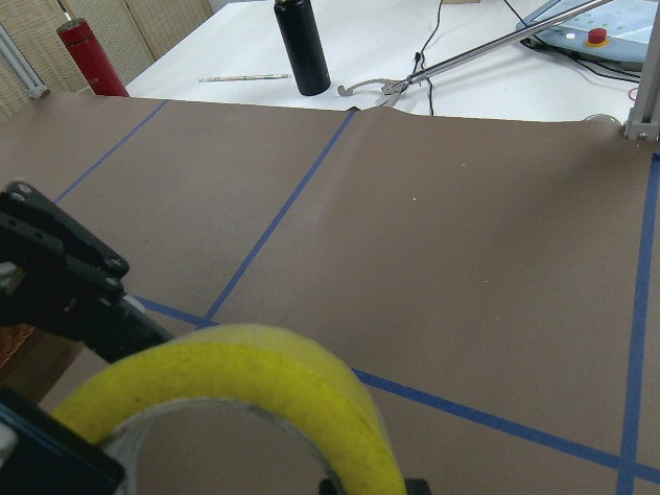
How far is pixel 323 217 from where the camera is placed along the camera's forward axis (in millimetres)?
591

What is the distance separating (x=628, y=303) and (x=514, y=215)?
14.3 centimetres

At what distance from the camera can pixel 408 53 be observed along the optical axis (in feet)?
3.378

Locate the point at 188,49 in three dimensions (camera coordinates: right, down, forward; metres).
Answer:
(-0.398, -0.557, 1.353)

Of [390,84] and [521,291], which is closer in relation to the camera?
[521,291]

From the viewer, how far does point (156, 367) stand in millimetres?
126

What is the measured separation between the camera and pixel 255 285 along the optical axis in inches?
21.34

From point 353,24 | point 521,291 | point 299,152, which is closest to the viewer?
point 521,291

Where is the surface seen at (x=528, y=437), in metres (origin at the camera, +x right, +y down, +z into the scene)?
(0.152, 0.145, 0.368)

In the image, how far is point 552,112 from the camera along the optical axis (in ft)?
2.565

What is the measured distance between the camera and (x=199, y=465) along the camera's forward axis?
41.5 centimetres

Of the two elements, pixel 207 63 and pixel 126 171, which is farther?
pixel 207 63

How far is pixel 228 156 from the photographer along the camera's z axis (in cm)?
73.7

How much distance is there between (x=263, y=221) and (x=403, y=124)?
9.61 inches

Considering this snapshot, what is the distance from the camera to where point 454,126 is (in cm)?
64.8

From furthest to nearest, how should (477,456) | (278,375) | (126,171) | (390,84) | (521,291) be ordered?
(390,84) → (126,171) → (521,291) → (477,456) → (278,375)

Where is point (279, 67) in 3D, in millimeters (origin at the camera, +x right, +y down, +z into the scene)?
(-120, -426, 1138)

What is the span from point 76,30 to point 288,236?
0.750 m

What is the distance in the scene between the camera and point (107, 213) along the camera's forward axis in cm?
71.1

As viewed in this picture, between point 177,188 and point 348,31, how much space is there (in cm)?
69.8

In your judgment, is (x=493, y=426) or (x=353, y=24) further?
(x=353, y=24)

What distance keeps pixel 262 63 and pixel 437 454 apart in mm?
1035

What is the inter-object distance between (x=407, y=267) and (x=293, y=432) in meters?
0.391
